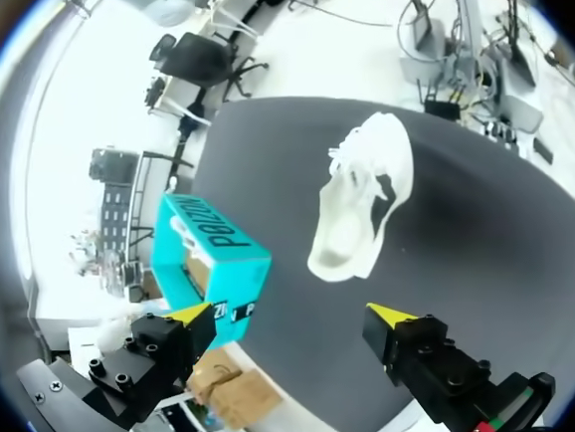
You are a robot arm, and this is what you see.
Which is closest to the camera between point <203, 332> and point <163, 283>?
point <203, 332>
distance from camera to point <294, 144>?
466 mm
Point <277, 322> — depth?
452 mm
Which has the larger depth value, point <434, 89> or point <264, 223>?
point <434, 89>
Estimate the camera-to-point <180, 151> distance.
2683 mm
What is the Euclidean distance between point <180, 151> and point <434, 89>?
3024 mm
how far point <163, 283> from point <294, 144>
599 mm
